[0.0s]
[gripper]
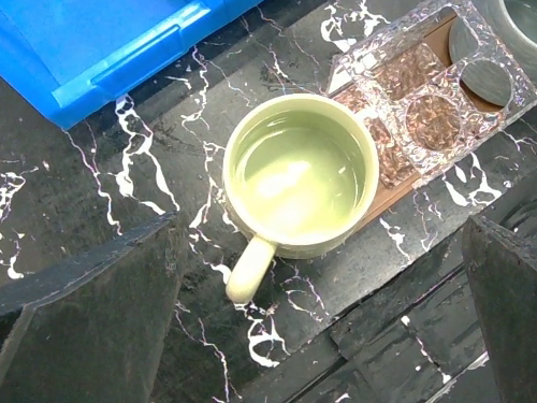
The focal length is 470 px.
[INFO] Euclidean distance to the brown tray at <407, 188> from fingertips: 228 mm
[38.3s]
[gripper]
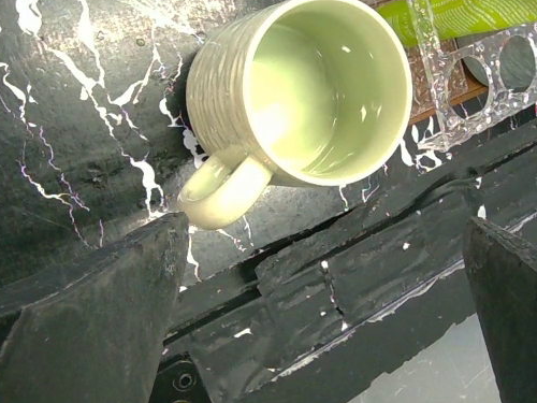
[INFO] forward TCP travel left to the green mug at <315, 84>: 148 mm
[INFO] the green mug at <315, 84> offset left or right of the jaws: 8 mm to the left
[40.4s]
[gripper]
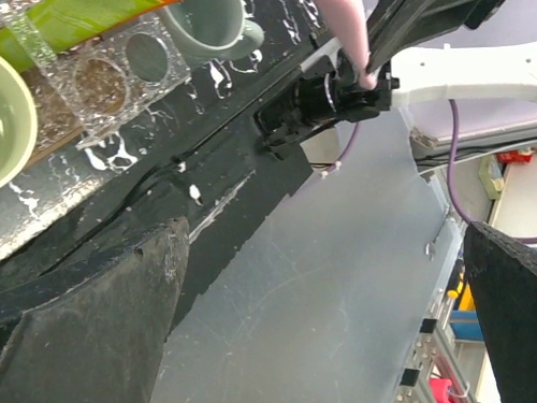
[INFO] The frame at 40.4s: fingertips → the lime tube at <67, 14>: 216 mm
